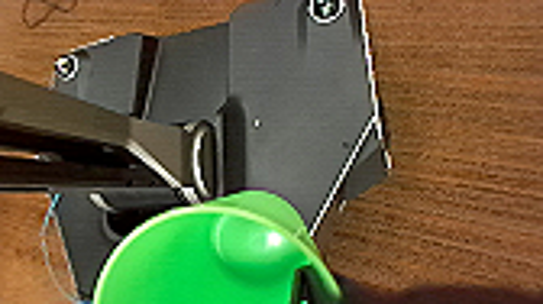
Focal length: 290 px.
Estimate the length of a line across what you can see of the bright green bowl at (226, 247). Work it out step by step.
Physical size ≈ 8.9 cm
Edges: (117, 247), (315, 247)
Size in the image = 315 - 117 = 198 px
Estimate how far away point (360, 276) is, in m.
0.662
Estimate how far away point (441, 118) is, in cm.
65.4
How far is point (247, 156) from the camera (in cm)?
44.3
